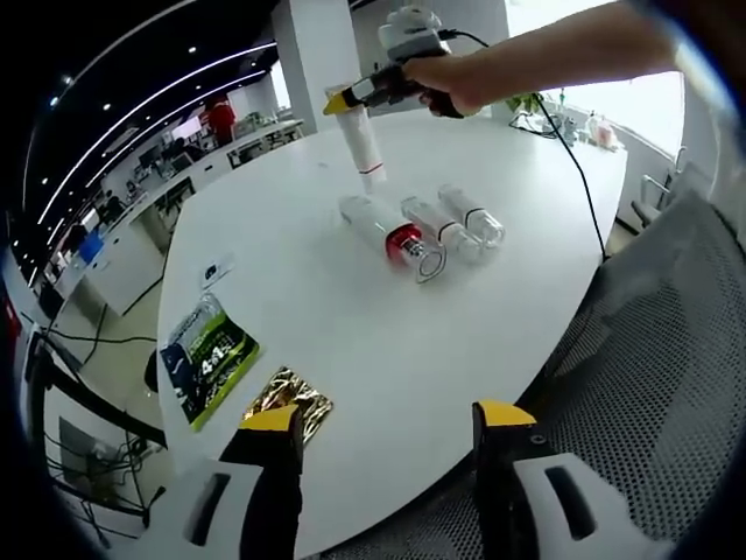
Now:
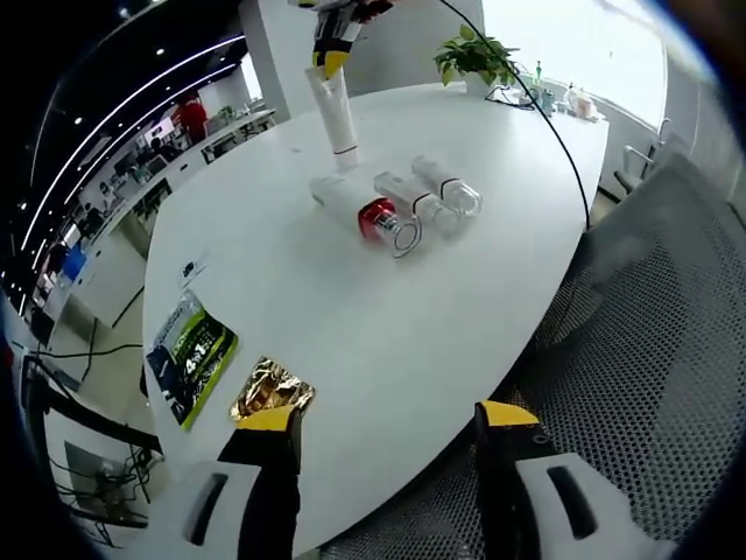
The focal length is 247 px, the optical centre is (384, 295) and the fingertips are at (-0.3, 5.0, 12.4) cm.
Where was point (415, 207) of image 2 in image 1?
[441, 235]
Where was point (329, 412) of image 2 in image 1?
[344, 425]
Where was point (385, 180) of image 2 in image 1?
[412, 204]
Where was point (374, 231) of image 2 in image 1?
[400, 255]
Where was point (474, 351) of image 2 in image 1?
[489, 377]
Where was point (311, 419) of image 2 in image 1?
[327, 431]
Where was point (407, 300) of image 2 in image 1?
[428, 324]
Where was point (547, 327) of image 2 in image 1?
[557, 357]
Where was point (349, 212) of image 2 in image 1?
[376, 234]
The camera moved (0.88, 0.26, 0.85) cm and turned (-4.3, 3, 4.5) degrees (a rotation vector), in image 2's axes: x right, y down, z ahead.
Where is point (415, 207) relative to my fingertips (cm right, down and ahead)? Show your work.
Same point in image 1: (441, 235)
Lens distortion: small
Without the rotation = (441, 235) rotated by (4.3, -3, -4.5) degrees = (423, 212)
Parallax in x = 423 - 415 = 8 px, too small to triangulate
Estimated depth ≈ 24.0 cm
Right of the camera ≈ 3.1 cm
Down from the camera ≈ -9.0 cm
Offset = (right, down, depth) - fingertips = (3.1, -9.0, 24.0) - (-0.3, 5.0, 12.4) = (3.4, -14.0, 11.6) cm
Would the fingertips close on that exact spot? no
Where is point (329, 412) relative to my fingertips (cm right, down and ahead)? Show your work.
Same point in image 1: (344, 425)
Lens distortion: too large to triangulate
Estimated depth ≈ 15.6 cm
Right of the camera ≈ -3.9 cm
Down from the camera ≈ 8.2 cm
Offset = (right, down, depth) - fingertips = (-3.9, 8.2, 15.6) - (-0.3, 5.0, 12.4) = (-3.6, 3.2, 3.2) cm
Would the fingertips close on that exact spot? no
